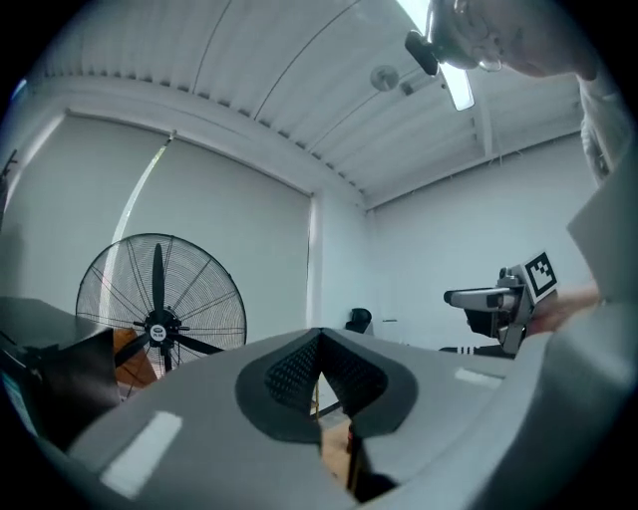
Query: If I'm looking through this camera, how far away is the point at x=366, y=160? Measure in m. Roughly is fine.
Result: approx. 1.73 meters
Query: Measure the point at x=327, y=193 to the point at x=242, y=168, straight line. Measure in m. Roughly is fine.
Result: approx. 1.05 meters
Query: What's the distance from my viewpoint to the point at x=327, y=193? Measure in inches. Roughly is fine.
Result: approx. 74 inches
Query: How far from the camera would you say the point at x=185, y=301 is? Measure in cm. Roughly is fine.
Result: approx. 49 centimeters
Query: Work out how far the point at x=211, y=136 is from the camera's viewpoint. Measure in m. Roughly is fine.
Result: approx. 1.04 meters
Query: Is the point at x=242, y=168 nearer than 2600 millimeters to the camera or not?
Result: yes
